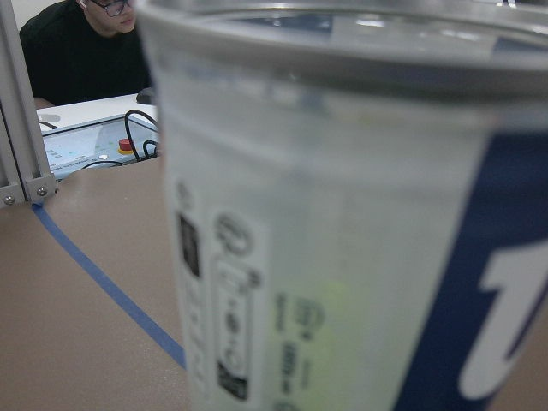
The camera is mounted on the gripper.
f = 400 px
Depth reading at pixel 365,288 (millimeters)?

150

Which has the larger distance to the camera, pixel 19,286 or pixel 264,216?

pixel 19,286

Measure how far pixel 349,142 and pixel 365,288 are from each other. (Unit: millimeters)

56

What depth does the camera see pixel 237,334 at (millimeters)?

163

